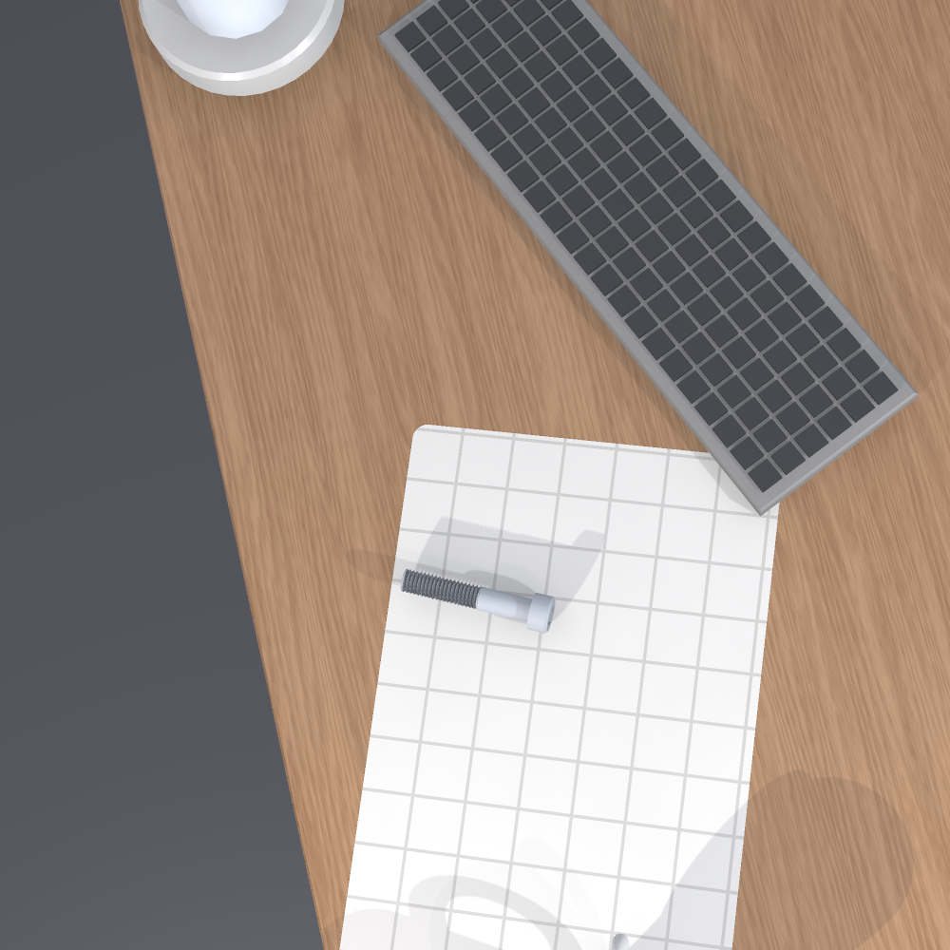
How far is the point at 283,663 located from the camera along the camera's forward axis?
1.391 m

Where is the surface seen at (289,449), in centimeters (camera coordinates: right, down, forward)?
(-12.7, -1.7, 142.2)

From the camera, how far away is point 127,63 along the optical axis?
226.4 centimetres

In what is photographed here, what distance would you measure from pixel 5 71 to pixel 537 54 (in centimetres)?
101.9

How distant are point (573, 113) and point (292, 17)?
0.209 m

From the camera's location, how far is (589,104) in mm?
1432

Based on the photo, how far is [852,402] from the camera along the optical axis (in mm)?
1361

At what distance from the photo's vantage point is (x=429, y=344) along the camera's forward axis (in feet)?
4.676

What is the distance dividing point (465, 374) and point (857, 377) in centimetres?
26.3

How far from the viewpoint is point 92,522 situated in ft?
7.079

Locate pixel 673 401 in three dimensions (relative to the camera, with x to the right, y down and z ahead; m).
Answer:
(0.131, -0.049, 1.381)

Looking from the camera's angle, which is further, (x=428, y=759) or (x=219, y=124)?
(x=219, y=124)

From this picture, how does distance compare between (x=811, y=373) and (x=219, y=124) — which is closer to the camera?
(x=811, y=373)

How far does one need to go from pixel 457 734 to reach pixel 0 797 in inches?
35.11

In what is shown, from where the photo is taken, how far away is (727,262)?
139.2cm

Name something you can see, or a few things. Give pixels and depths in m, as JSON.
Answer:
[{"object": "keyboard", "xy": [655, 235], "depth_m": 1.403}]

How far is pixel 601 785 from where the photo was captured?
4.416 ft
